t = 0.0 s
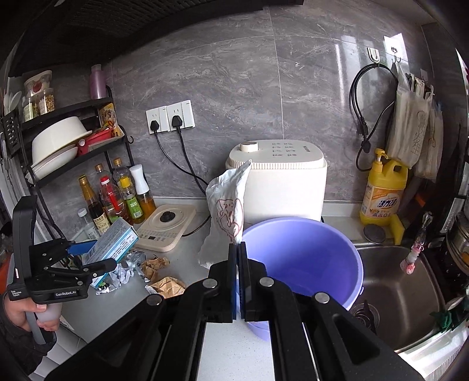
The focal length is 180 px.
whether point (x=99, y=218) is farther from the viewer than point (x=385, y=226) Yes
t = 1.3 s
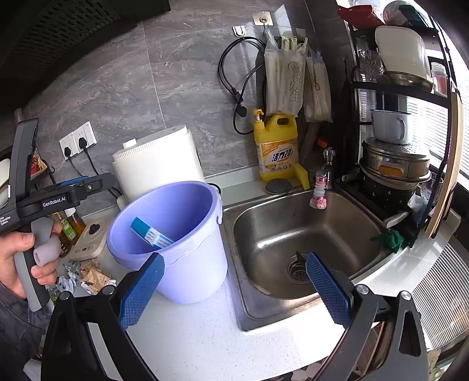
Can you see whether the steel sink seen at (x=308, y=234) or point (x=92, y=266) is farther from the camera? The steel sink seen at (x=308, y=234) is farther.
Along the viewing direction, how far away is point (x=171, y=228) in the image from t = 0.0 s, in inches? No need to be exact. I'd estimate 21in.
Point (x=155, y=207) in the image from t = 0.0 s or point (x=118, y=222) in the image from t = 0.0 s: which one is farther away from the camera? That's point (x=155, y=207) in the image from t = 0.0 s.
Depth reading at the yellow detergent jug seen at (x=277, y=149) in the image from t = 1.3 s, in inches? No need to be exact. Its depth is about 21in.
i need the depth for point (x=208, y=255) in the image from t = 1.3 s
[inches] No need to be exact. Somewhere near 10in.
